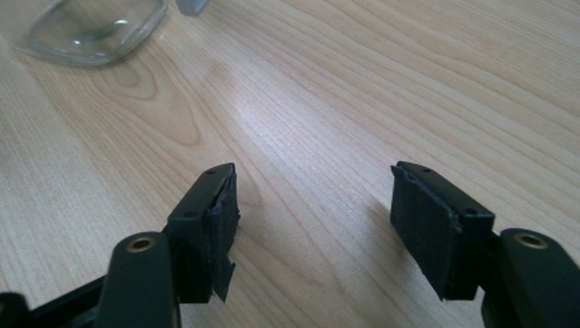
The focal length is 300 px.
Prompt: For this image, is the spot at pixel 391,245 less than 0.2 m away from the camera?
Response: Yes.

Prompt: Where along the depth axis is the spot at pixel 22,187, counting from the camera? No need to be exact.
Response: 0.12 m.

Prompt: Which is nearer to us in this shot, the spot at pixel 103,242 or the spot at pixel 64,111?
Response: The spot at pixel 103,242.

Prompt: camera to the spot at pixel 62,119 distance pls
No need to be exact.
Response: 0.13 m.

Prompt: what's the real distance the spot at pixel 64,111 to the spot at pixel 22,187
No need to be exact.
Response: 0.04 m.

